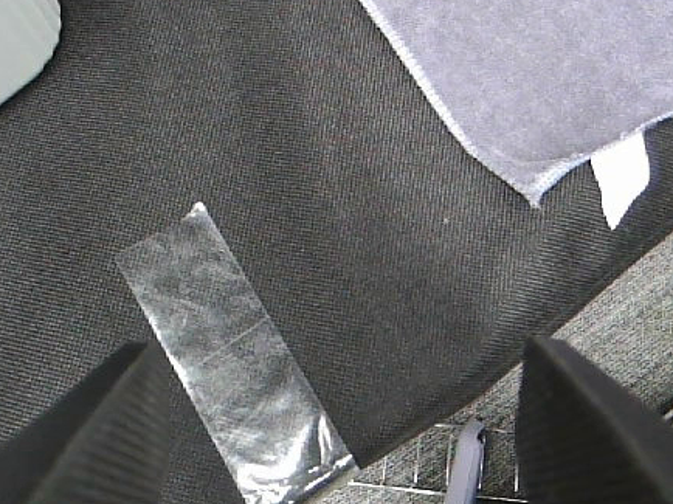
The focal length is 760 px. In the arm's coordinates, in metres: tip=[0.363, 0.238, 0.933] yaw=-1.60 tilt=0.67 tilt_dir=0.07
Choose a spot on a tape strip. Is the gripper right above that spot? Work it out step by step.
Tape strip: at (283, 448)
Where the gripper would land: (365, 421)
Offset right in the picture: about -0.034 m
Offset up in the picture: about -0.011 m
Picture right, in the arm's axes = (cos(yaw), sin(yaw)) = (cos(-1.60), sin(-1.60)) = (-0.029, -1.000)
Picture up, in the arm's axes = (-sin(yaw), cos(yaw)) = (1.000, -0.029)
Move = offset right * picture right + offset up * picture up = -0.034 * (-0.029, -1.000) + (-0.011) * (1.000, -0.029) = (-0.010, 0.034) m
Goal = tip + move = (0.363, 0.238) + (-0.010, 0.034) = (0.353, 0.272) m
Distance to move = sqrt((-0.010)^2 + 0.034^2) = 0.035 m
Lined up (within 0.02 m)? 0.035 >= 0.02, so no
